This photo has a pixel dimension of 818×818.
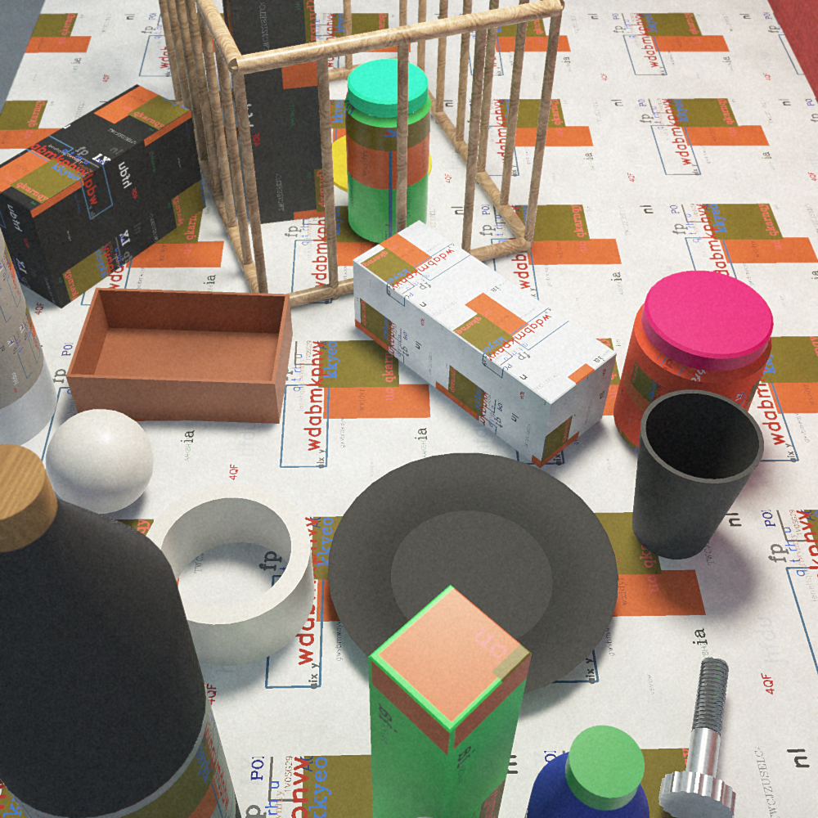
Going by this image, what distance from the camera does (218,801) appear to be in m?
0.488

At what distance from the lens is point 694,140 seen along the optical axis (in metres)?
0.984

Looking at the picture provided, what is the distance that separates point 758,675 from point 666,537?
0.096m

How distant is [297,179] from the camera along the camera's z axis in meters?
0.868

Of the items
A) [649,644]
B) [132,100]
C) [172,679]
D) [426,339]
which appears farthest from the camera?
[132,100]

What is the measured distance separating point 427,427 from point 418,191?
208 millimetres

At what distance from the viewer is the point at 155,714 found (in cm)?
38.9

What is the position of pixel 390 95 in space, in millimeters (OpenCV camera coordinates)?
(-13, -229, 782)

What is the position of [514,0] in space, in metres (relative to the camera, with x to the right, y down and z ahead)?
(0.114, -0.438, 1.149)

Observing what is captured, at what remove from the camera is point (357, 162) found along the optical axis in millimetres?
825

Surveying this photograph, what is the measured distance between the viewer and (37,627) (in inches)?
13.51

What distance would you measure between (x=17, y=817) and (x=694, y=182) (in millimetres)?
722

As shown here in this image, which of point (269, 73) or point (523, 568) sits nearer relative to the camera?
point (523, 568)

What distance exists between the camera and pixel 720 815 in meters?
0.554

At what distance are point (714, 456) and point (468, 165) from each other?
282 mm

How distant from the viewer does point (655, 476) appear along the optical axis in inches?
24.59

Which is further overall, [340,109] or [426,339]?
[340,109]
